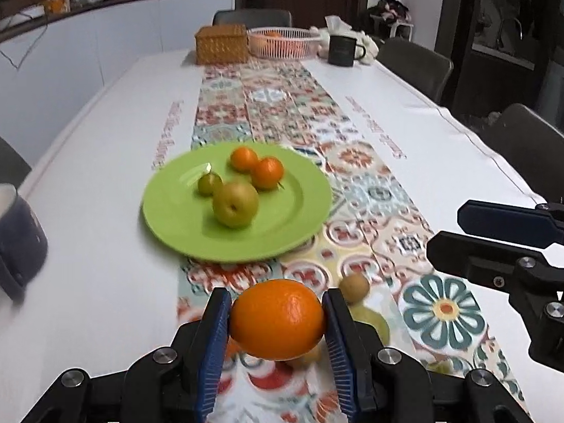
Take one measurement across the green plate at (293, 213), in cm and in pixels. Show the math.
Physical size ≈ 21.4 cm
Edge pixels: (142, 202), (331, 202)
Apparent size = 331 - 142 = 189 px
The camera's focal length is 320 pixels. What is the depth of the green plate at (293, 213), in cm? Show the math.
Depth = focal length · physical size / apparent size = 320 · 21.4 / 189 = 36.2 cm
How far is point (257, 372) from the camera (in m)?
0.23
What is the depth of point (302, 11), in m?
2.06
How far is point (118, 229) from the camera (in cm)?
33.4
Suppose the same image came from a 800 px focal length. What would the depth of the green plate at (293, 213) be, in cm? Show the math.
Depth = focal length · physical size / apparent size = 800 · 21.4 / 189 = 90.6 cm
